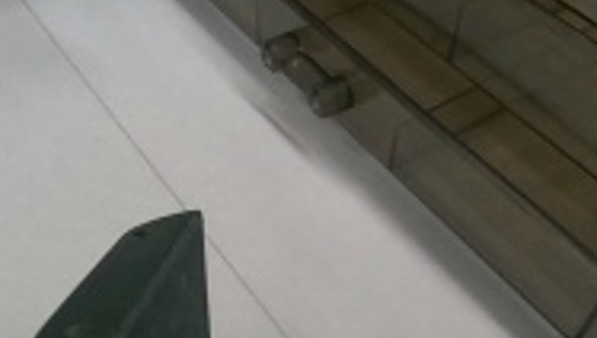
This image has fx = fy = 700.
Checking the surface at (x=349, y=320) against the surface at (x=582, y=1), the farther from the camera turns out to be the surface at (x=349, y=320).
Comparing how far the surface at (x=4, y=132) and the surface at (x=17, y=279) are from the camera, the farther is the surface at (x=4, y=132).
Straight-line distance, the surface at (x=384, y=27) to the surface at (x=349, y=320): 0.087 metres.
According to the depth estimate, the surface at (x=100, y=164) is 0.213 metres from the camera.
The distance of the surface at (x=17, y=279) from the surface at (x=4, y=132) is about 0.057 metres.
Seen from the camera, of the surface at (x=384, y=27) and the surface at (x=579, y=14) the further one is the surface at (x=384, y=27).
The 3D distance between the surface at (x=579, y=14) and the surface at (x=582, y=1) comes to 0.003 metres.
